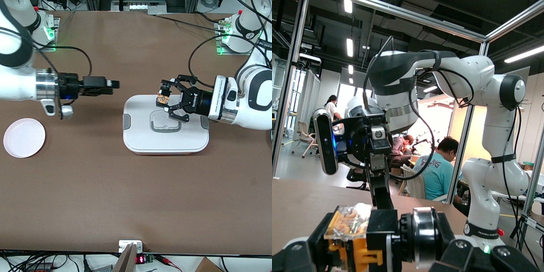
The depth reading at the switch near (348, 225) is 5.0in.
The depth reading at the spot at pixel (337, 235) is 4.7in.
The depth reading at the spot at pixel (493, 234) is 32.4in.
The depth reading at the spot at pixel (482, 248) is 31.5in.
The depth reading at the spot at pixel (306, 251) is 4.2in.
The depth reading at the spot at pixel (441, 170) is 77.6in.
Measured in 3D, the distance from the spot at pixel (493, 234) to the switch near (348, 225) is 33.2in.
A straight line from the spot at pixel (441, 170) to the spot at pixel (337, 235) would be 74.8in long.
